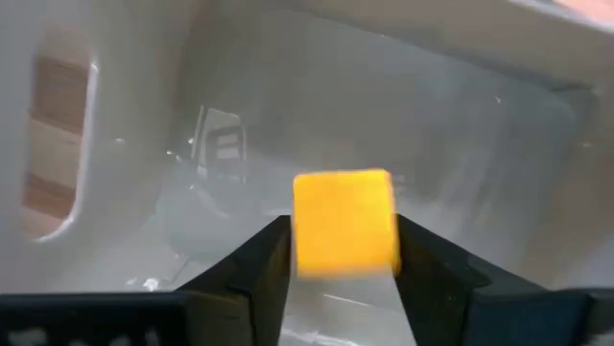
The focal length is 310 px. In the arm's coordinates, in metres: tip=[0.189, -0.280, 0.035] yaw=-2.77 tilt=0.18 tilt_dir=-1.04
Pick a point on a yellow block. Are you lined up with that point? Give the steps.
Yellow block: at (344, 220)
Spot straight below the gripper: (343, 226)
Gap right in the picture: about 0.000 m
Gap up in the picture: about 0.010 m
Picture right, in the arm's axes = (cos(yaw), sin(yaw)) = (cos(-2.77), sin(-2.77)) = (-0.932, -0.363)
Picture up, in the arm's axes = (-sin(yaw), cos(yaw)) = (0.363, -0.932)
Move = gap right * picture right + gap up * picture up = 0.000 * (-0.932, -0.363) + 0.010 * (0.363, -0.932) = (0.004, -0.009) m
New position = tip + move = (0.189, -0.280) + (0.004, -0.009) = (0.193, -0.289) m
Distance to move = sqrt(0.004^2 + (-0.009)^2) = 0.010 m
Lined up (within 0.02 m)? 0.010 < 0.02, so yes
